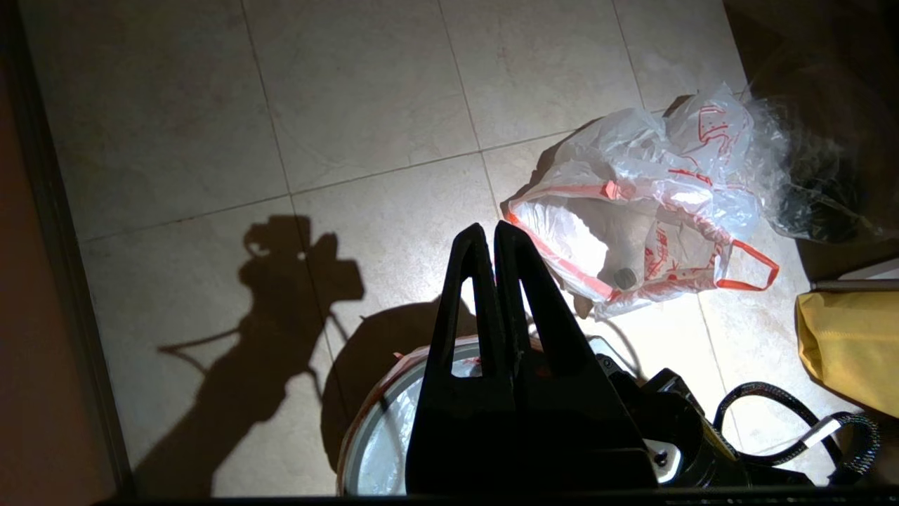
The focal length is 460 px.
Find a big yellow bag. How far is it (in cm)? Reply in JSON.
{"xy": [847, 322], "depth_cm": 63.8}
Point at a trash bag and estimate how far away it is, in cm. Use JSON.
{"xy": [660, 202], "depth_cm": 48.4}
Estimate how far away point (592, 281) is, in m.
0.677
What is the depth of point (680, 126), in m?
0.656
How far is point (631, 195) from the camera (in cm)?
51.0
